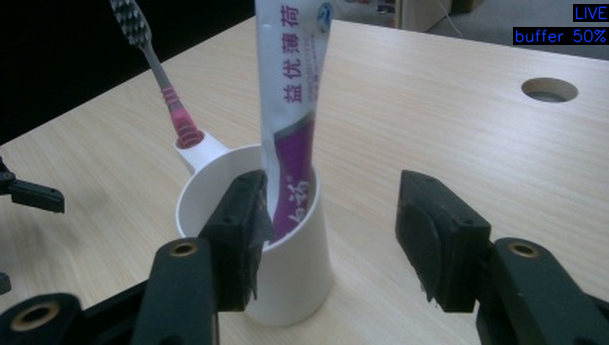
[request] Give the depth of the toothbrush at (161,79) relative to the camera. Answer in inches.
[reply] The scene depth at the toothbrush at (161,79) is 7.3 in.
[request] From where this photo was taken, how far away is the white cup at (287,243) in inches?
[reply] Along the camera's viewing axis, the white cup at (287,243) is 5.6 in out.
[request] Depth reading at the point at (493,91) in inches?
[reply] Seen from the camera, the point at (493,91) lies at a depth of 13.5 in.
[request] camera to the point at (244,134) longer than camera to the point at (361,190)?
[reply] yes
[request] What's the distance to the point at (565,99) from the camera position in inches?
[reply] From where the picture was taken, the point at (565,99) is about 13.1 in away.
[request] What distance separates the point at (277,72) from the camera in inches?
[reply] From where the picture was taken, the point at (277,72) is about 5.9 in away.
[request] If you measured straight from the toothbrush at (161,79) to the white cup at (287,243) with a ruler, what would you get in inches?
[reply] The distance of the toothbrush at (161,79) from the white cup at (287,243) is about 4.9 in.
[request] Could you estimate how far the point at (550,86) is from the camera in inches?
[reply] The image puts the point at (550,86) at a depth of 13.5 in.
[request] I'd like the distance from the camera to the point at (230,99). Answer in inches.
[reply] From where the picture was taken, the point at (230,99) is about 16.7 in away.
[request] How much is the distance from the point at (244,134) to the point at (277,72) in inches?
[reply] The distance of the point at (244,134) from the point at (277,72) is about 8.7 in.
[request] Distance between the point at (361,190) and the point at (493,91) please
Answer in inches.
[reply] The Euclidean distance from the point at (361,190) to the point at (493,91) measures 8.0 in.
